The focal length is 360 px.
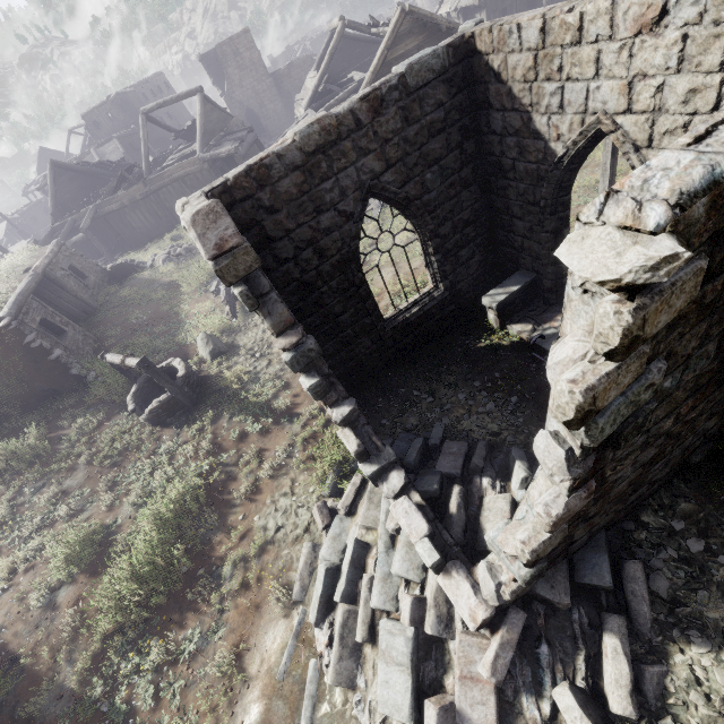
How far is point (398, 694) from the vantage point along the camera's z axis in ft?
14.0

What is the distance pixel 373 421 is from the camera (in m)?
8.16

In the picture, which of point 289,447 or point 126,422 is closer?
point 289,447

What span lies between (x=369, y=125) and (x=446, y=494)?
246 inches

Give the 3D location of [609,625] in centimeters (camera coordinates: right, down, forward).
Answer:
(281, 299, 412)

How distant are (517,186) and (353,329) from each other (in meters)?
4.41

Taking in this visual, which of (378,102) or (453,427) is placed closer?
(378,102)

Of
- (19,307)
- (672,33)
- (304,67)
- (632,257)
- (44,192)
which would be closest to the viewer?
(632,257)

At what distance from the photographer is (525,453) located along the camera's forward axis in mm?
6316

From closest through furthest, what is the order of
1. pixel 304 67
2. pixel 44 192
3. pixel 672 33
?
pixel 672 33
pixel 44 192
pixel 304 67

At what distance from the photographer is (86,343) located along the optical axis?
13695 mm

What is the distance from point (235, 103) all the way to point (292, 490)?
48.5m

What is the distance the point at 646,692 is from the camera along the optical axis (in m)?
3.85

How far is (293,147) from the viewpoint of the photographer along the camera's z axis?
5801 millimetres

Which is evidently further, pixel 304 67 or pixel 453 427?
pixel 304 67

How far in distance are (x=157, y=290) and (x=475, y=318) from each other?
14.9m

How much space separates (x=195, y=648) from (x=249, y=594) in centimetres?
103

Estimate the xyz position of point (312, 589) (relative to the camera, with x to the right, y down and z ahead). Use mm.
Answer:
(-804, 3724, 5914)

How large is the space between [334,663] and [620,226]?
18.9 feet

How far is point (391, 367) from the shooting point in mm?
9164

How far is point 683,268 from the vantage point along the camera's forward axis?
200cm

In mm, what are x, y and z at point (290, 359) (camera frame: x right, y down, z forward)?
(-1103, -43, 5559)

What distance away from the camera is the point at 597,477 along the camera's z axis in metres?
3.38
